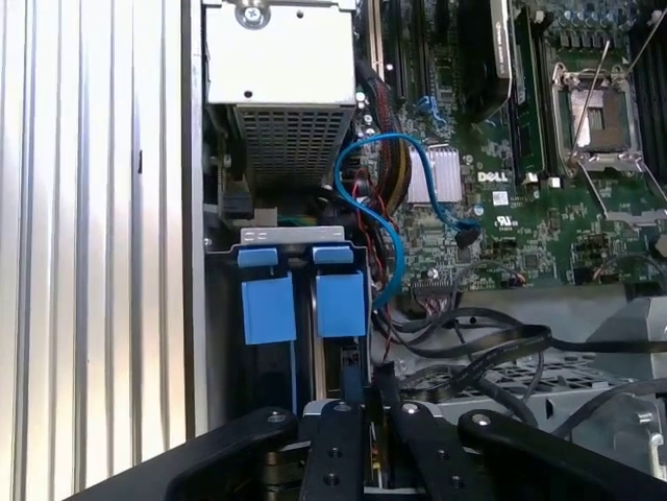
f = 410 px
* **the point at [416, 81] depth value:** 13.2 inches.
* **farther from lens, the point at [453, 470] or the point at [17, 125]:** The point at [17, 125].
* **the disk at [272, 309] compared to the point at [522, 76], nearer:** The disk at [272, 309].
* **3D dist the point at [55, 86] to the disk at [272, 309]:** 11.1 inches.
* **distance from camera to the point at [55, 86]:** 12.4 inches.
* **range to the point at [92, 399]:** 11.5 inches.
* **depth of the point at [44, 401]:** 11.4 inches.
